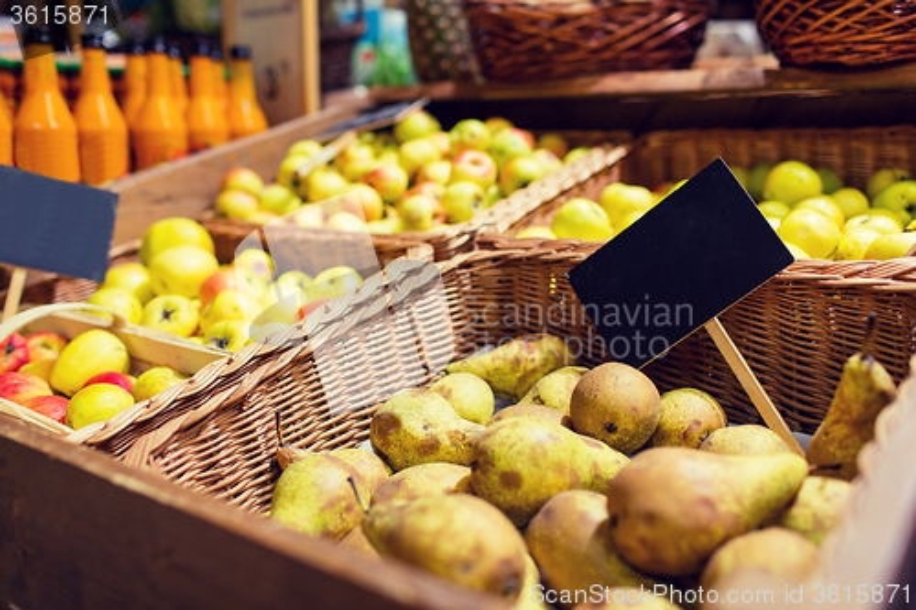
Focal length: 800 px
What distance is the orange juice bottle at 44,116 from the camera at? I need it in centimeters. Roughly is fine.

approx. 93 centimeters

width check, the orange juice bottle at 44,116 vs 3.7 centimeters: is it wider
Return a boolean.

true

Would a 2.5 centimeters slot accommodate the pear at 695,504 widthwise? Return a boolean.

false

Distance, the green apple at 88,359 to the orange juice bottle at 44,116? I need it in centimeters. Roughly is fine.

approx. 38 centimeters

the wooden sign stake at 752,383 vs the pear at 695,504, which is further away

the wooden sign stake

